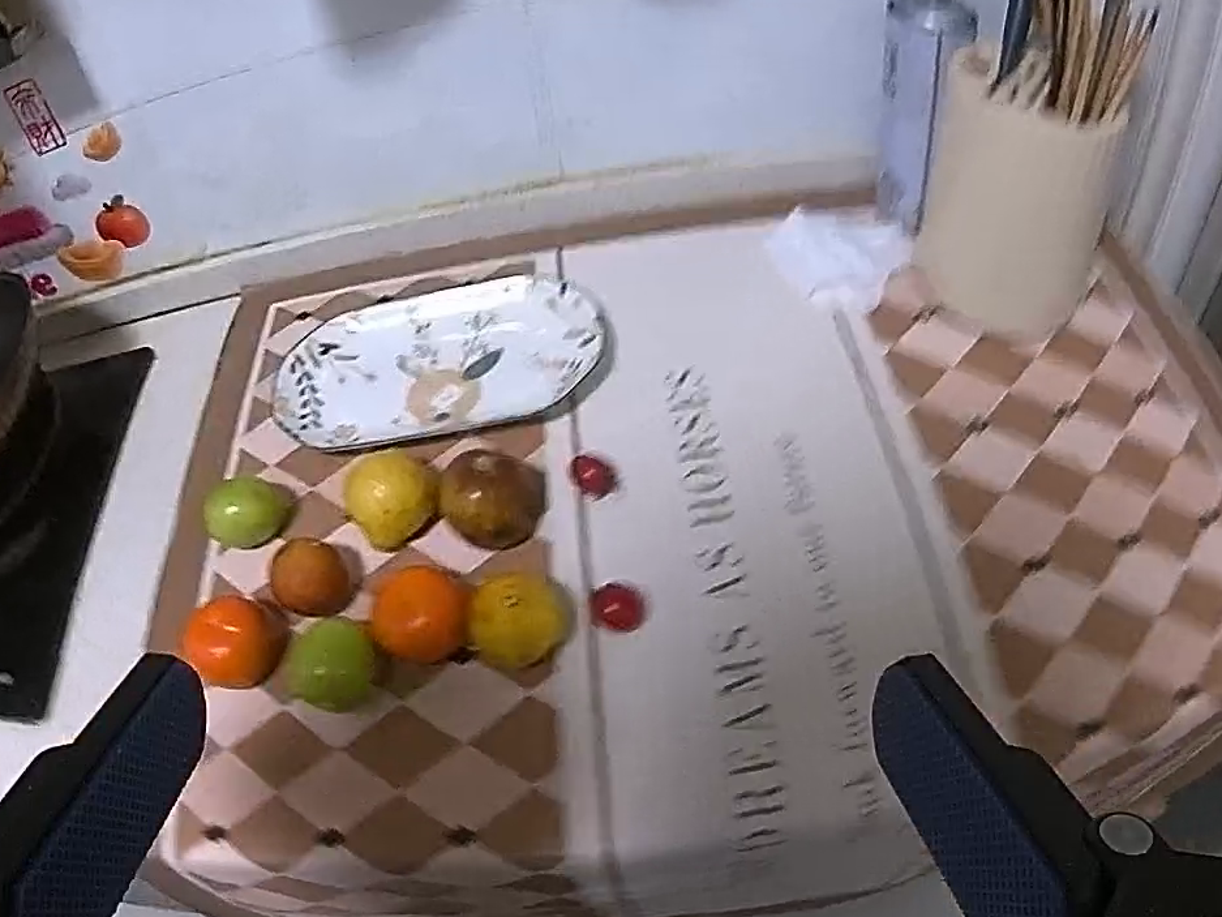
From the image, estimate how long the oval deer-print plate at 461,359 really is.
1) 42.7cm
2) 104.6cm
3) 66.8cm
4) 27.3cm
4
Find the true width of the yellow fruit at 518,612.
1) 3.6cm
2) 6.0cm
2
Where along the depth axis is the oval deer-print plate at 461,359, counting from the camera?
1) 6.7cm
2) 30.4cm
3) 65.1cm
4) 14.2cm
3
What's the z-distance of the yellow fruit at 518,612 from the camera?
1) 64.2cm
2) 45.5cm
2
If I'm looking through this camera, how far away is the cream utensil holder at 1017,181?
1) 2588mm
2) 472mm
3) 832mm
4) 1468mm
2
